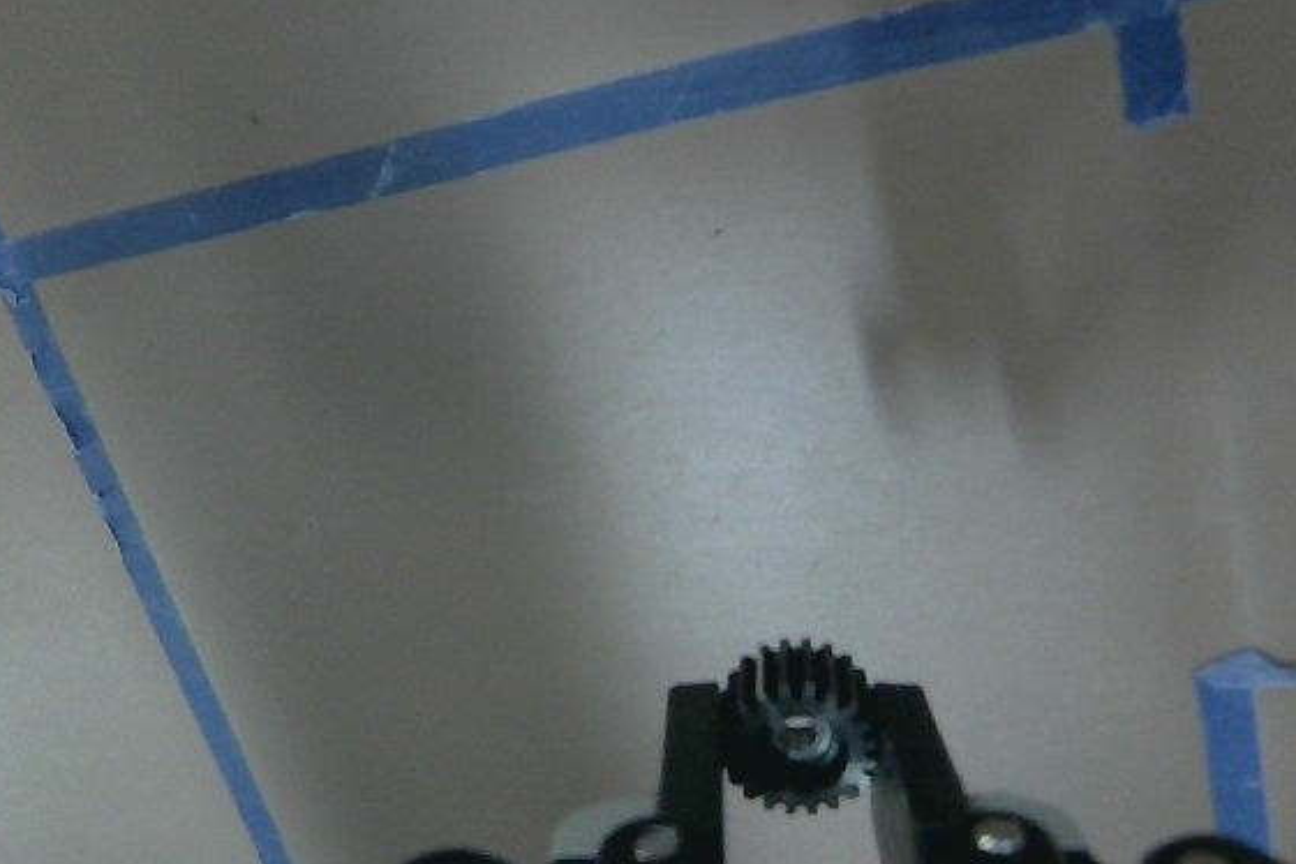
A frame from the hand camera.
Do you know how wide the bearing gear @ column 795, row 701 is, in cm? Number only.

2.0

